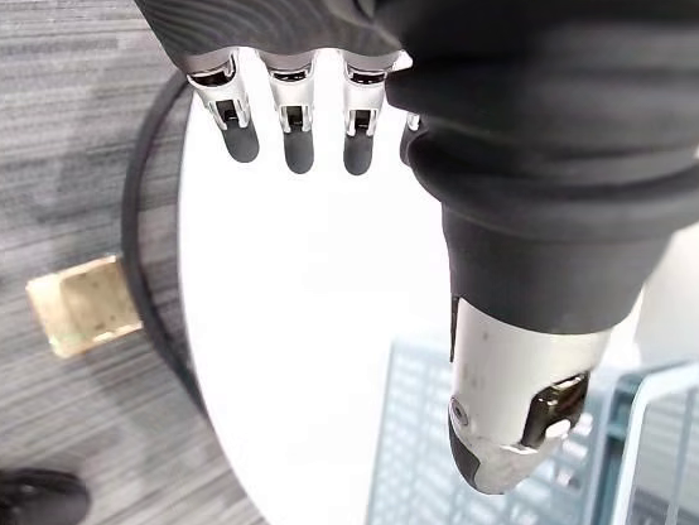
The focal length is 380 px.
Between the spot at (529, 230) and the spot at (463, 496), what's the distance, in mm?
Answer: About 317 mm apart.
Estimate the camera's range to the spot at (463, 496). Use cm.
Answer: I'd estimate 30.6 cm.
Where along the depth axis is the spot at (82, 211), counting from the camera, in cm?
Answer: 56.6 cm from the camera.
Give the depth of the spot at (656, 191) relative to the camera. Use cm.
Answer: I'd estimate 5.6 cm.
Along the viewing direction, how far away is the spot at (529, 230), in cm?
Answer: Maybe 6.1 cm.
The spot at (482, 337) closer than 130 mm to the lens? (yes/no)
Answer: Yes
